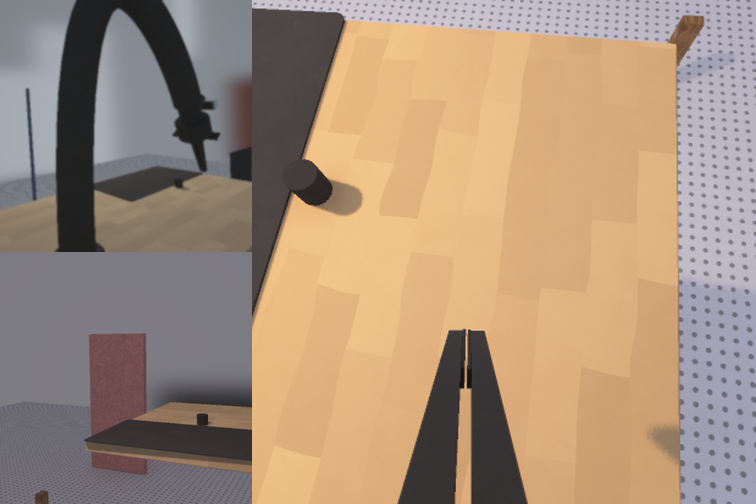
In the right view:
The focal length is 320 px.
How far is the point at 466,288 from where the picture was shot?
0.822 ft

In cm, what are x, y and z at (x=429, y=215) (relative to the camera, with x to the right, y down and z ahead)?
(-6.4, -3.0, 26.9)

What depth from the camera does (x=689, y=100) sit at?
1478 millimetres

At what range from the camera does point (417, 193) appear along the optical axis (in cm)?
27.5

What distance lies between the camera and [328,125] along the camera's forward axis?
29.3 cm

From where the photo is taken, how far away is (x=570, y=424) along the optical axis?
224 millimetres

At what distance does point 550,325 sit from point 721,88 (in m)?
1.70

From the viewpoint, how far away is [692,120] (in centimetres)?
144.7

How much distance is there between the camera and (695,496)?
100.9 centimetres

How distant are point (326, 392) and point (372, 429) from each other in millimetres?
44

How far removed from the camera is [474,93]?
0.31m

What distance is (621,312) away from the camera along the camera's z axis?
25.1 centimetres

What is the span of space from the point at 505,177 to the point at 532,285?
97 millimetres

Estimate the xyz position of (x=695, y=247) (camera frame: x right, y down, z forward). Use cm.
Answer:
(69.0, -1.4, 126.8)

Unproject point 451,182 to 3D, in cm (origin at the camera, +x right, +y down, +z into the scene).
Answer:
(-4.7, -6.0, 27.9)
